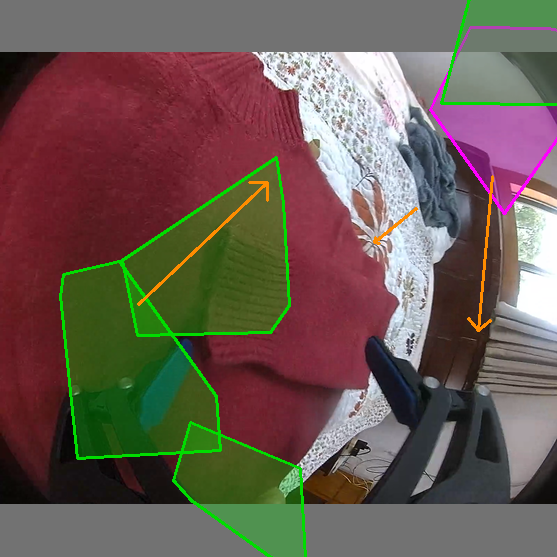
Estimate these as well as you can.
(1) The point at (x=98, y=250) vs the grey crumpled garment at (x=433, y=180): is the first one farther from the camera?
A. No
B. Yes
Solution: A
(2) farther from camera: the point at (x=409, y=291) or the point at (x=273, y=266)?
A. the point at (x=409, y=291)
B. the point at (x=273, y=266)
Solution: A
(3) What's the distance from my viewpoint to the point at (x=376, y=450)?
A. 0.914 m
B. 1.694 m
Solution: A
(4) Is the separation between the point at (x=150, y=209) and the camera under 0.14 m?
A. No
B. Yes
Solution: B
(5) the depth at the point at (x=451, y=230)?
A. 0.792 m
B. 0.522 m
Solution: A
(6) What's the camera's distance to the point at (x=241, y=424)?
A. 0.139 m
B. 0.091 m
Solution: A
